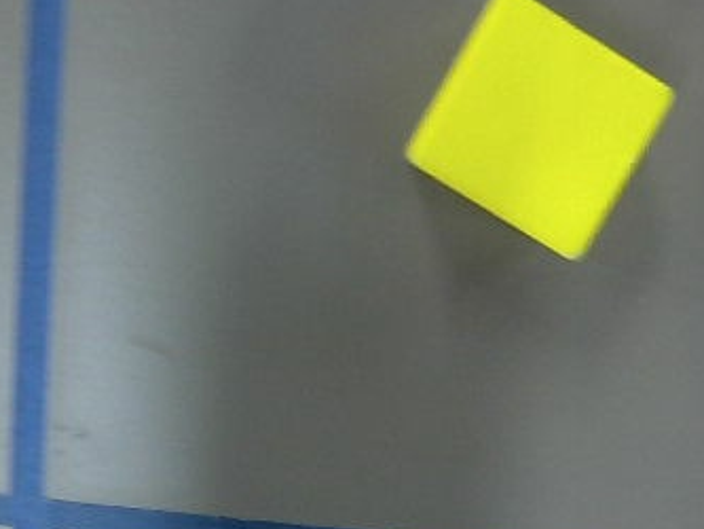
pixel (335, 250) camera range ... 0.32 m.
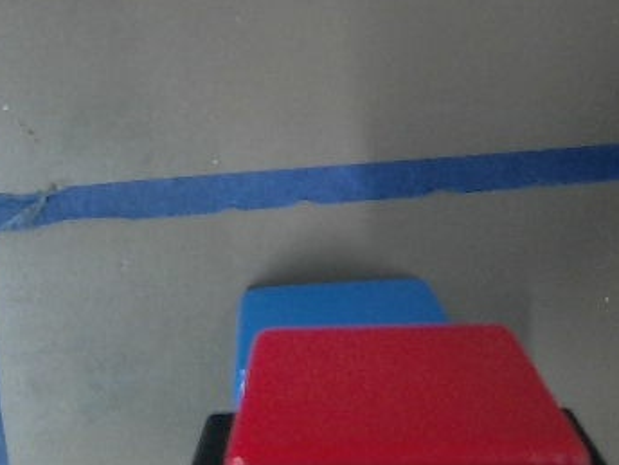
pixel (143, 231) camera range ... 0.22 m.
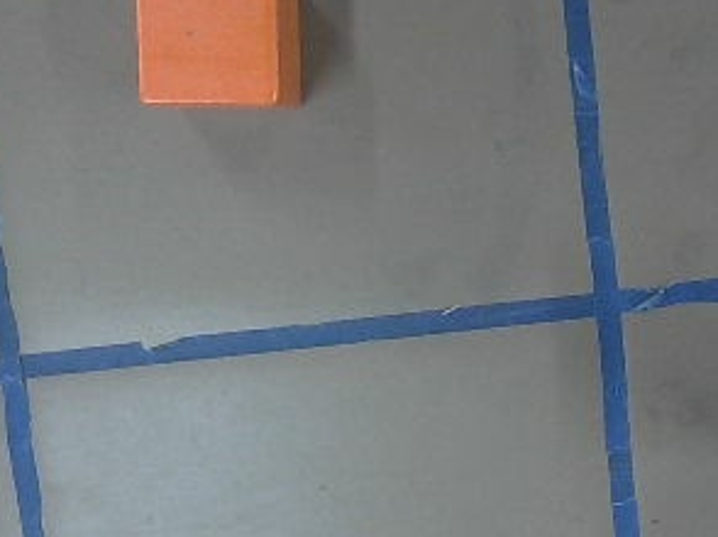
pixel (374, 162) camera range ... 0.46 m.
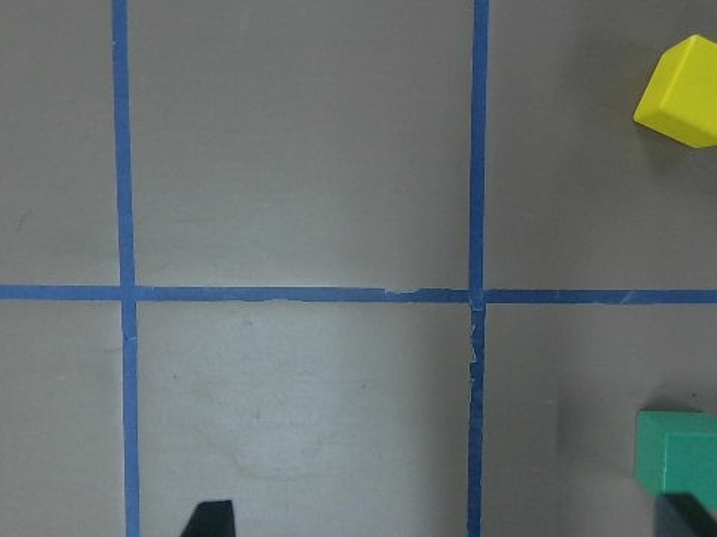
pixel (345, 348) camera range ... 0.48 m.
